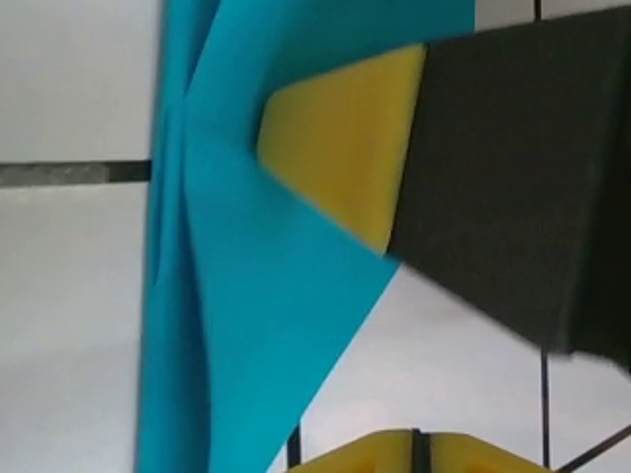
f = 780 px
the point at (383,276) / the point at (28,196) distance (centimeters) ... 8.2
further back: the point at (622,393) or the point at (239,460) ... point at (622,393)
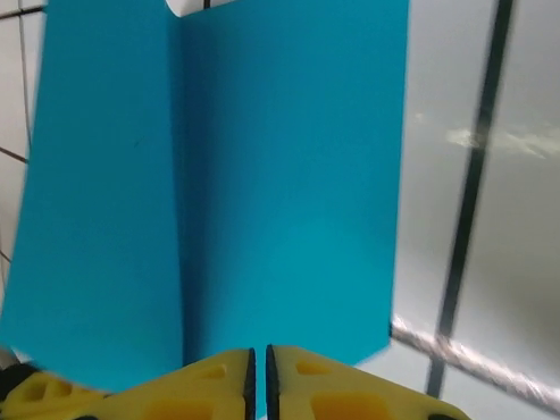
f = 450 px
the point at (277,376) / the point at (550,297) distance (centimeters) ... 6.1
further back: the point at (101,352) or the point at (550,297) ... point at (101,352)
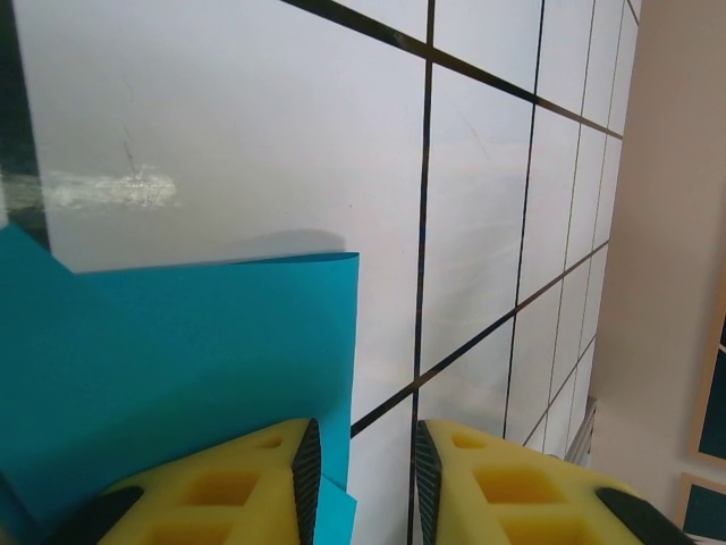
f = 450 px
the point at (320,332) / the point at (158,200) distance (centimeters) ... 4.4
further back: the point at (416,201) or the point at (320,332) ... point at (416,201)
